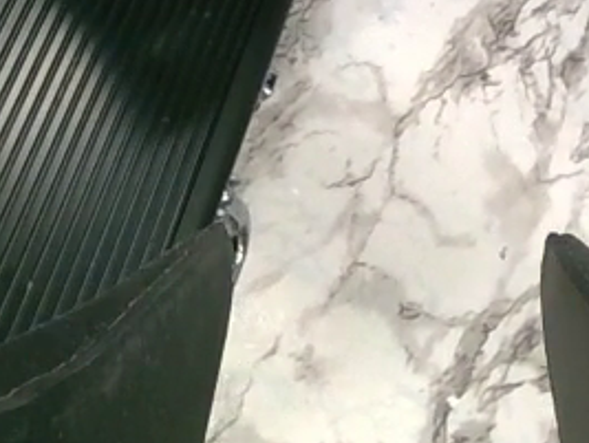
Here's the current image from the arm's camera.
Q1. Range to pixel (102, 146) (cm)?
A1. 29.6 centimetres

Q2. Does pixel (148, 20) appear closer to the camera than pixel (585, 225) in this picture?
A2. yep

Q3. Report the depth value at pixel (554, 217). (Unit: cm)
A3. 47.8 centimetres

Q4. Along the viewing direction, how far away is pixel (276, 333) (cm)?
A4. 39.0 centimetres

